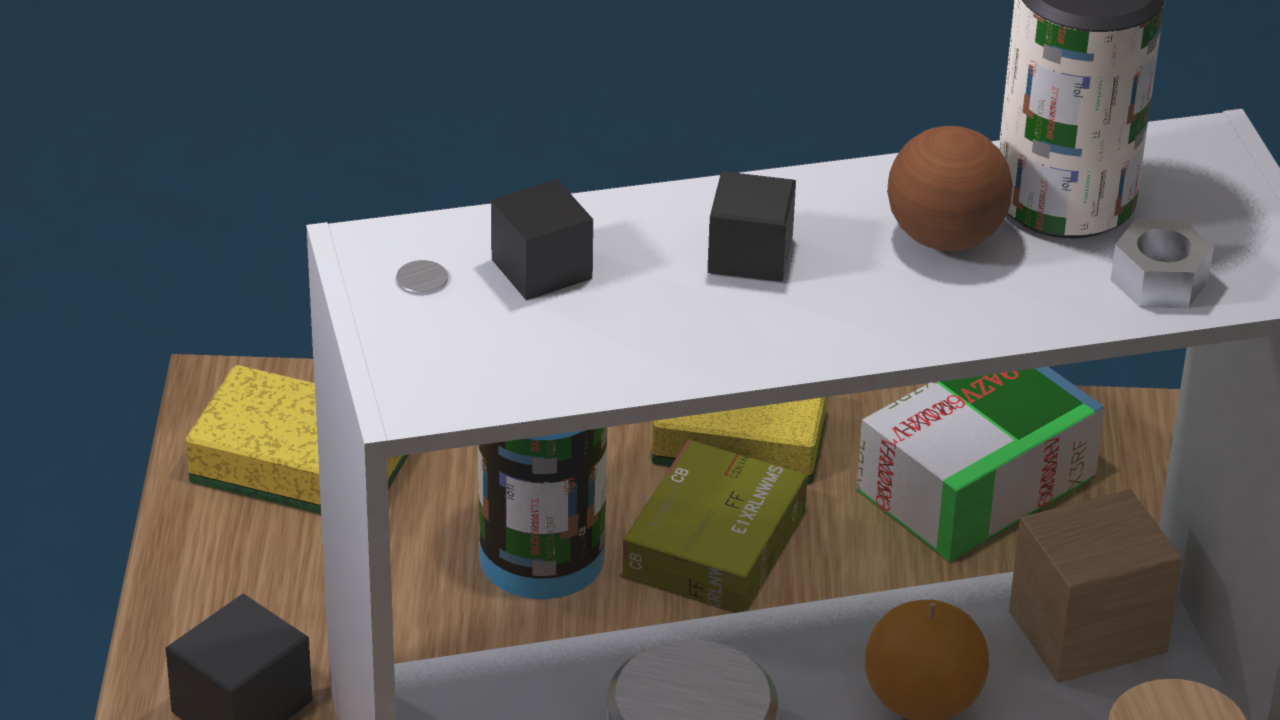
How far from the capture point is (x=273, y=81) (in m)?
3.308

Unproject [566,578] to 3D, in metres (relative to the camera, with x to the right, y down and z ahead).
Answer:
(-0.039, 0.115, 1.836)

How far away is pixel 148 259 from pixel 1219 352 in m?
1.544

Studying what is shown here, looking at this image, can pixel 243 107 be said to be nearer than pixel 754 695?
No

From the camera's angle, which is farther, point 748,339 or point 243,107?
point 243,107

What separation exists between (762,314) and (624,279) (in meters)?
0.066

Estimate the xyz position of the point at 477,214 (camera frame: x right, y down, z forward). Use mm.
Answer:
(-75, -67, 1608)

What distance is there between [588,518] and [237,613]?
192 millimetres

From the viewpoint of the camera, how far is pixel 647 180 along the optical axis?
10.496ft

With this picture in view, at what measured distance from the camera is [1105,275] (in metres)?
1.583

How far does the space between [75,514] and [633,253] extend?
1.337m

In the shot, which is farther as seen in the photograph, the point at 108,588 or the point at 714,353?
the point at 108,588

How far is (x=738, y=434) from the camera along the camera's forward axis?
1.903 m

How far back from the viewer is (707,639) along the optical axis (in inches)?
71.14

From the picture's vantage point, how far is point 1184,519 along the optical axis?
1.815m

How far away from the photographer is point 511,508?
1.806 metres

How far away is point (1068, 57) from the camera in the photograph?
5.043 feet
